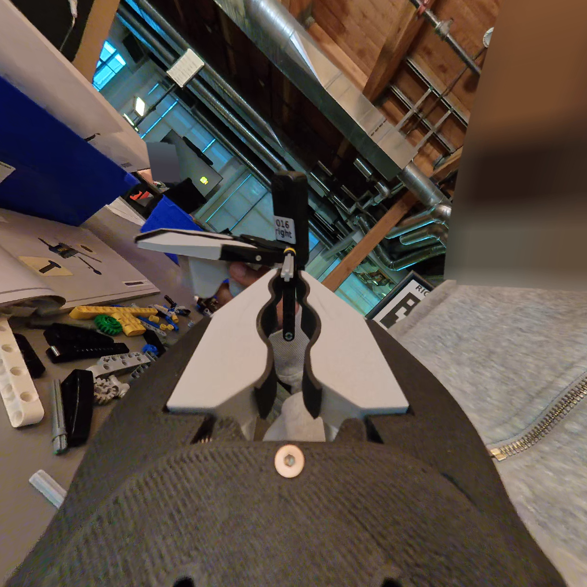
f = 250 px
**the depth at the thin black lego beam located at (288, 308)?
Options: 24.0 centimeters | 41.9 centimeters | 13.7 centimeters | 73.3 centimeters**
13.7 centimeters

**How far away does the spot at pixel (507, 365) sit from the point where this was shot?
Options: 14.7 centimeters | 6.8 centimeters | 21.6 centimeters | 10.0 centimeters**
21.6 centimeters

**Can you tell if the grey zipped sleeve located at (476, 381) is closer to the camera than the spot at pixel (276, 333)?
Options: Yes | No**
Yes

**Determine whether the spot at pixel (137, 220) is positioned at a distance of less than 100 centimeters from the camera.
Options: No | Yes**
Yes

**Depth order question: does the spot at pixel (262, 32) come after the spot at pixel (387, 97) going away from the camera?
Options: No | Yes**
No

**Which of the spot at pixel (332, 287) and the spot at pixel (314, 183) is at the front, depth-wise?
Options: the spot at pixel (332, 287) | the spot at pixel (314, 183)**
the spot at pixel (332, 287)

